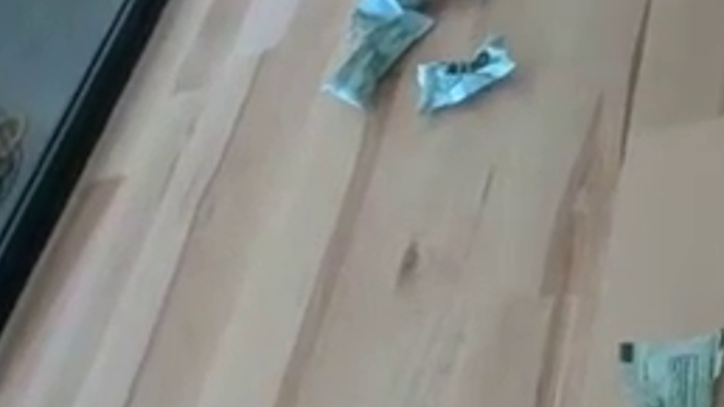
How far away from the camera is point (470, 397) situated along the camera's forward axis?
303mm

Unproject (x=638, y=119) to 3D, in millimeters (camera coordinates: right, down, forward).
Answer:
(104, -32, 336)

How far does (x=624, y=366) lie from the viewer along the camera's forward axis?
0.27m

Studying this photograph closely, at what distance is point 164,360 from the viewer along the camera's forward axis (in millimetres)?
414

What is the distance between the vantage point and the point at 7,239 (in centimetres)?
53.8

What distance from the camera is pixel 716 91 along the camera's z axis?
32.2 cm

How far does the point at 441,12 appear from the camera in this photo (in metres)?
0.45

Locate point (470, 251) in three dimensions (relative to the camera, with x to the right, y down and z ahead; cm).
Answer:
(4.2, 1.8, 34.6)

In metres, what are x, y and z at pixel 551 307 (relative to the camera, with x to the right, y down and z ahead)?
(0.066, 0.036, 0.306)

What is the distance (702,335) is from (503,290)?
8.2 cm

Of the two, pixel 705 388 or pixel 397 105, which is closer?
pixel 705 388

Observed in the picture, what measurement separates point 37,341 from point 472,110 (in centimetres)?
25.4

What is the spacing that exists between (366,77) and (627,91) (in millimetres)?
133

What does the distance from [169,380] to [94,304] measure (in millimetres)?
90

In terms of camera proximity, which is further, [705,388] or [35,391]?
[35,391]

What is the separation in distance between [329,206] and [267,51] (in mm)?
148

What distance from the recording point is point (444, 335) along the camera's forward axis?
0.33m

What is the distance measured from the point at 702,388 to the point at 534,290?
3.12 inches

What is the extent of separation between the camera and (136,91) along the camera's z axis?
1.941 feet

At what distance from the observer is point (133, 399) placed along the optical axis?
409 millimetres
